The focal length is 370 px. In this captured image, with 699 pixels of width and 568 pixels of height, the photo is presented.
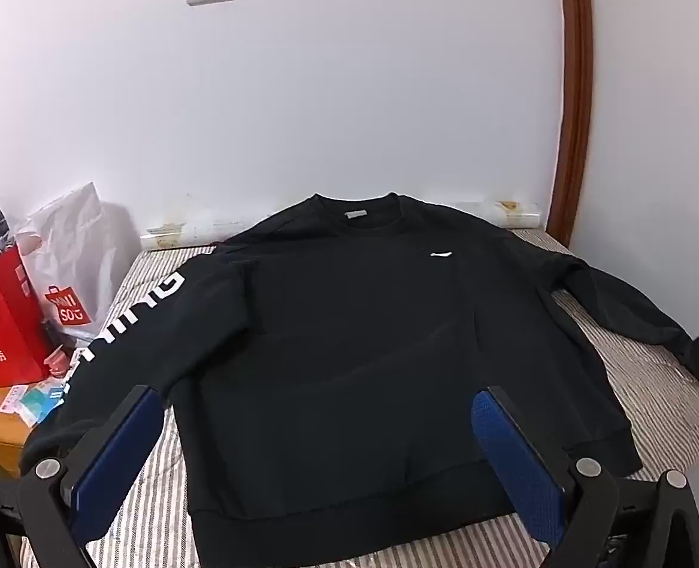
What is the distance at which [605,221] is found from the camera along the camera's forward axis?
714 mm

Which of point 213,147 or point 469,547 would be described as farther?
point 213,147

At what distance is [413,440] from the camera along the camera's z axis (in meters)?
0.326

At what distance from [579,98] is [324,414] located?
844 mm

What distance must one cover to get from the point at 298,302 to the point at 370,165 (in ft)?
1.125

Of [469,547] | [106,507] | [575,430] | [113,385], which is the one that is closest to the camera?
[106,507]

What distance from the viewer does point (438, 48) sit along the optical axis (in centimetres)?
60.4

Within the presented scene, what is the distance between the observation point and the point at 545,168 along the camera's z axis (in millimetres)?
773

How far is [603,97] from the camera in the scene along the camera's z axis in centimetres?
60.3

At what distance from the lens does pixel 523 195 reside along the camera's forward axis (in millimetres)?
797

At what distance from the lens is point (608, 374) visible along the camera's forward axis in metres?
0.390

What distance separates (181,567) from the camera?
20.6 cm

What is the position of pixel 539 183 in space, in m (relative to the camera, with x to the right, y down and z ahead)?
(0.468, -0.241, 0.791)

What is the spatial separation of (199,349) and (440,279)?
371mm

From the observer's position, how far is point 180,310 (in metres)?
0.474

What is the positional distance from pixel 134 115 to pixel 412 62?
0.546 meters

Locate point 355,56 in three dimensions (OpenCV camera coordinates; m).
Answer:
(0.019, -0.423, 0.593)

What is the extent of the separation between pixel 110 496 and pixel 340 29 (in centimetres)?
72.1

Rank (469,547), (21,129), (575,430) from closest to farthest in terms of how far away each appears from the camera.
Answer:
(469,547)
(575,430)
(21,129)

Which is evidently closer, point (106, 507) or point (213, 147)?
point (106, 507)

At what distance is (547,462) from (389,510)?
250 millimetres

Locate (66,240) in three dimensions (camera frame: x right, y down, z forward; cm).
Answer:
(-51.7, -8.1, 52.9)

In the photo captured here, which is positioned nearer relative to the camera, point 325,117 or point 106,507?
point 106,507
